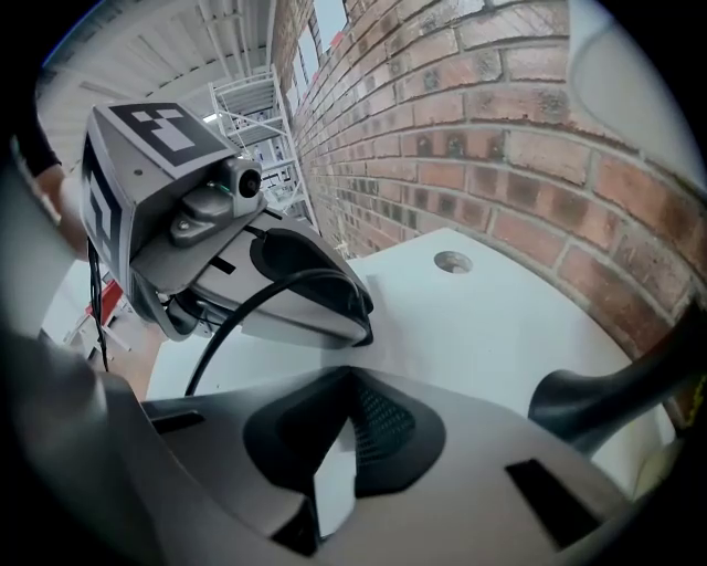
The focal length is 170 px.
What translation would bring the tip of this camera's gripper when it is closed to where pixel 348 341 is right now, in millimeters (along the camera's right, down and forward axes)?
(5, -13, 4)

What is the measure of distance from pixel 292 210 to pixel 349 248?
6.004 feet

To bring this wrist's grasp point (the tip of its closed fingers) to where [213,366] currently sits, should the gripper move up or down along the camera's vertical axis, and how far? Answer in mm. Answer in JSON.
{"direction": "down", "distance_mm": 50}

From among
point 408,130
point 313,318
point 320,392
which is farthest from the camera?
point 408,130

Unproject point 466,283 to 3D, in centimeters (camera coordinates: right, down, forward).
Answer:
(14.7, 0.1, 18.9)

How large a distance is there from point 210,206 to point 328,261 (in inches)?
3.62

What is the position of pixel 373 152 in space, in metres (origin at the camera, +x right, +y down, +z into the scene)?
(0.064, -0.381, 0.411)

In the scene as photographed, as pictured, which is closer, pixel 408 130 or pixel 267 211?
pixel 267 211

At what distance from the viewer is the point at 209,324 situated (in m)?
0.11

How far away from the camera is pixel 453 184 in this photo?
252mm

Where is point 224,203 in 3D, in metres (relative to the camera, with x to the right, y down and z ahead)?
(-0.082, -0.051, 0.087)

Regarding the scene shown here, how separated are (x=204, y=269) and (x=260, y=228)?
5.2cm

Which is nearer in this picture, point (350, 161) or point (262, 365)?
point (262, 365)

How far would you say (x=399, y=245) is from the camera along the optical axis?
28.2 centimetres

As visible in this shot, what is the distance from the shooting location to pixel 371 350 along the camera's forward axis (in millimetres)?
149

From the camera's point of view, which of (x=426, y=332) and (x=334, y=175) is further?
(x=334, y=175)

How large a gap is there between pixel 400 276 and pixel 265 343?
0.620ft

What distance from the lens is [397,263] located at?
24.5cm

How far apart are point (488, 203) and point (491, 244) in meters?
0.07

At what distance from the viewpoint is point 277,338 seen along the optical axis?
0.10 metres

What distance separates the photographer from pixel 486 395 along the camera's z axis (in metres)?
0.10

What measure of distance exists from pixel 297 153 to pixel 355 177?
50.28 inches

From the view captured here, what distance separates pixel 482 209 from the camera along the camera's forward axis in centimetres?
22.3

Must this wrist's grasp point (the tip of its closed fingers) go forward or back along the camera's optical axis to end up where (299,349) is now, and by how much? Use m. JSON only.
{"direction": "forward", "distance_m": 0.055}

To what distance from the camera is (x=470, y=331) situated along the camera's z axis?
14.2cm

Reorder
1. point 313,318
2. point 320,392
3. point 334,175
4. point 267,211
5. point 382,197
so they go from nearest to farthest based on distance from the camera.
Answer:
point 320,392 < point 313,318 < point 267,211 < point 382,197 < point 334,175

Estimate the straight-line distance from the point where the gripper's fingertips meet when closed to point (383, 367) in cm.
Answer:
4.9
